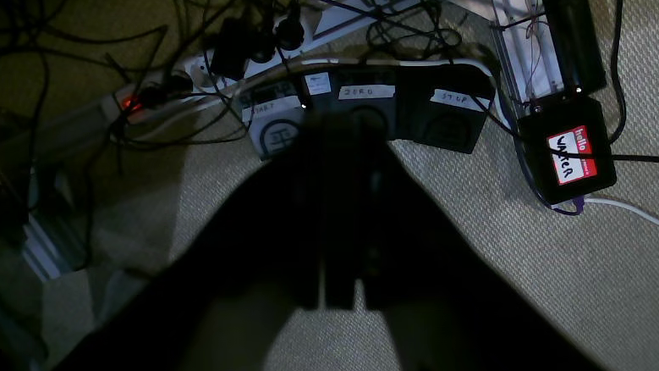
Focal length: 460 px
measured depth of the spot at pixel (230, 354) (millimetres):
70
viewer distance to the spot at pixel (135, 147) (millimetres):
701
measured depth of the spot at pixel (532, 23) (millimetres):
573
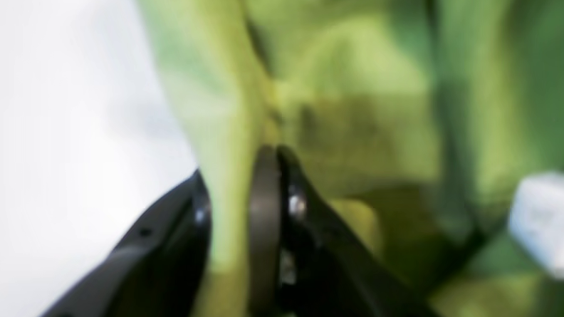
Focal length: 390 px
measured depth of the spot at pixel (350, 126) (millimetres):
130
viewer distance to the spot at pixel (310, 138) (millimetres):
126
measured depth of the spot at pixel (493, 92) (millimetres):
123
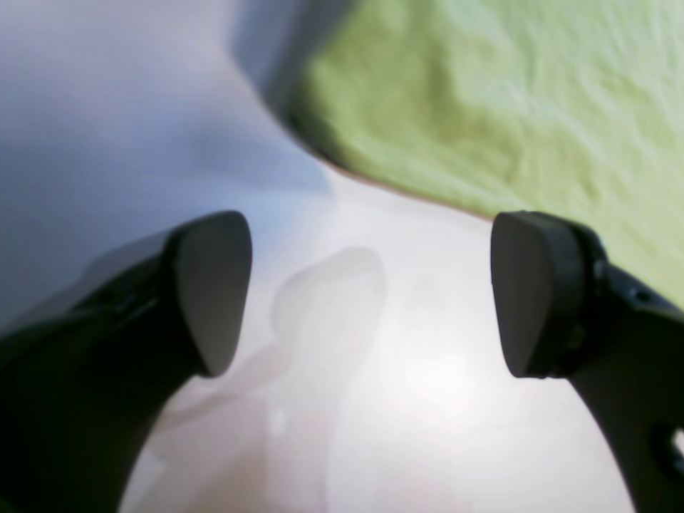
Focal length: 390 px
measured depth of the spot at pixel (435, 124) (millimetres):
160
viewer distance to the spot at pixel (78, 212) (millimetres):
108
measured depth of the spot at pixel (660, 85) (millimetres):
241
